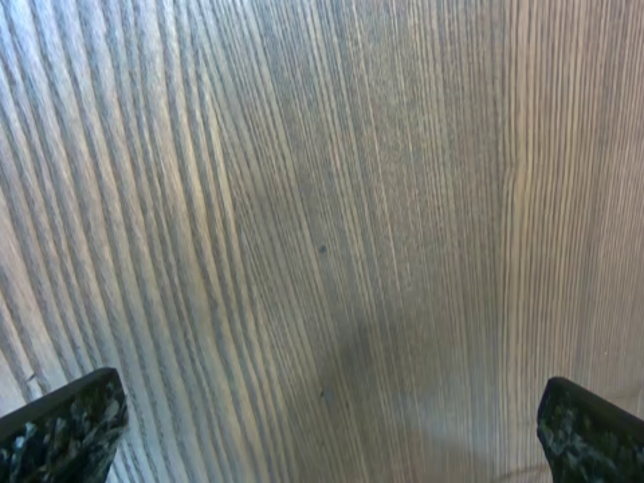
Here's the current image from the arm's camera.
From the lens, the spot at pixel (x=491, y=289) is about 21.7 cm away.
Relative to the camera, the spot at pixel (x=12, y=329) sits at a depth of 17.7 cm.
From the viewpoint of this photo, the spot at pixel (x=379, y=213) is 19.1 cm away.
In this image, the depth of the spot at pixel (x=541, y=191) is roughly 20.4 cm.
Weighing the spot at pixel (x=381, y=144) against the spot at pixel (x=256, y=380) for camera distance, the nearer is the spot at pixel (x=381, y=144).
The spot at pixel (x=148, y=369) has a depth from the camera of 19.5 cm.
